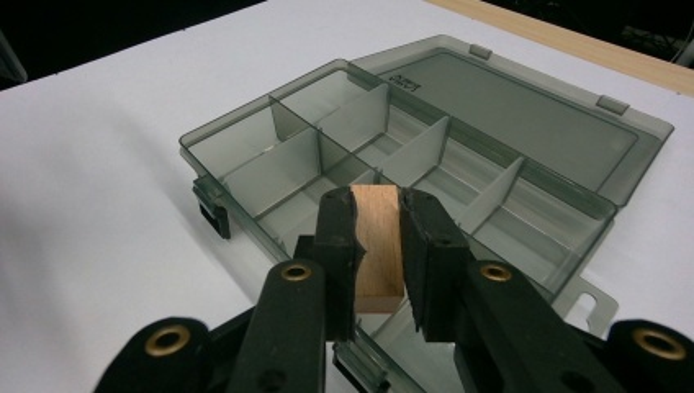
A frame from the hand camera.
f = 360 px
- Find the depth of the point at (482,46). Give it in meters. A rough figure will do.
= 0.35
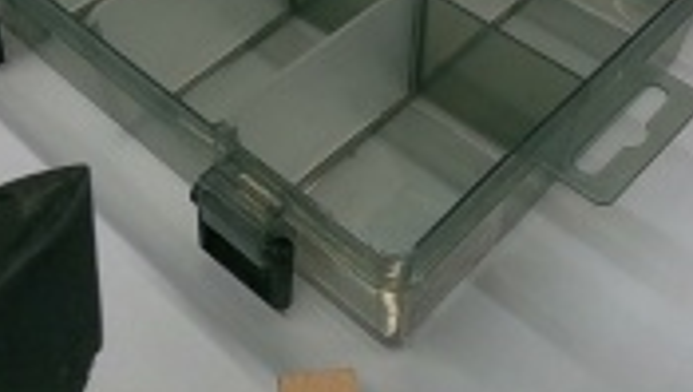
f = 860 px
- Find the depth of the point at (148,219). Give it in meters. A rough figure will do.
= 0.22
